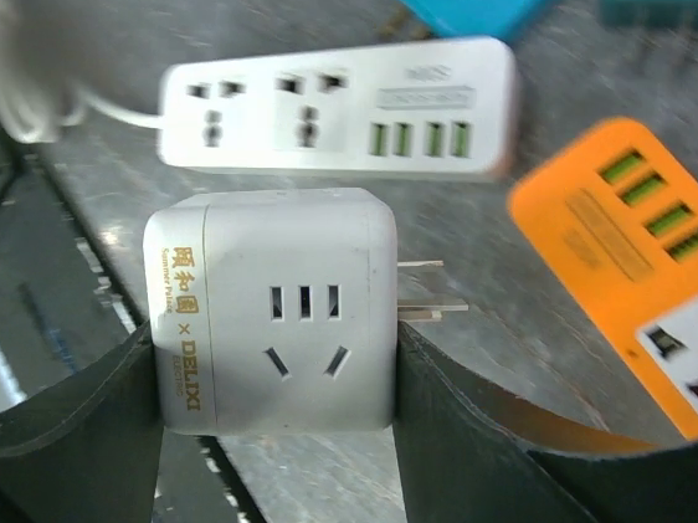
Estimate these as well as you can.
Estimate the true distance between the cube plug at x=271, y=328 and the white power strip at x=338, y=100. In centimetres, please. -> 13.0 centimetres
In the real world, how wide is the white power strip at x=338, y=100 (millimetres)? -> 50 millimetres
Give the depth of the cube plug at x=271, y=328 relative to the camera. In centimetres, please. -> 12.0 centimetres
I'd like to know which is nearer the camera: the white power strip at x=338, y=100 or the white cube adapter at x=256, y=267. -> the white cube adapter
